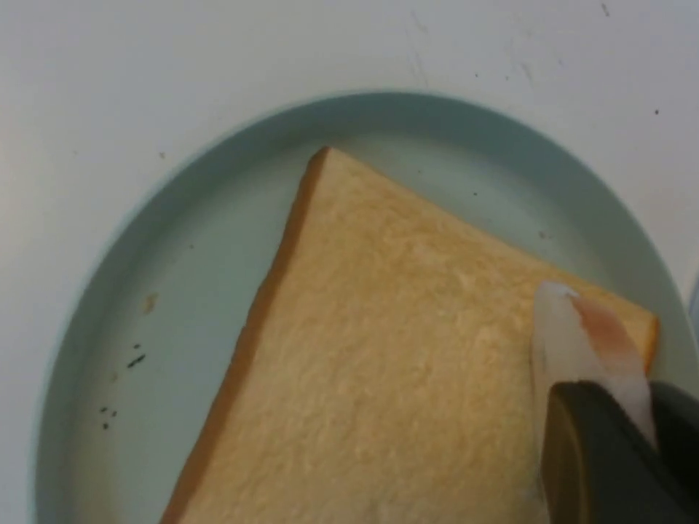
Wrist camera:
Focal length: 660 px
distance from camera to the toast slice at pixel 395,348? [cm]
16.1
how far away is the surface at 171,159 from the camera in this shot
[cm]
18.0
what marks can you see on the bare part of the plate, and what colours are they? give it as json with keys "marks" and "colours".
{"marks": "small specks or crumbs", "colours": ["black", "brown"]}
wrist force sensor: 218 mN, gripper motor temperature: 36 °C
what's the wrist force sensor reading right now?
the wrist force sensor reads 218 mN.
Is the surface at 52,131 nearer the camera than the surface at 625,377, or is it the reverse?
surface at 625,377
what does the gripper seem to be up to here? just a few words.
handling a slice of bread
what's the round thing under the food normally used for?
it's a plate, normally used for serving and eating food.
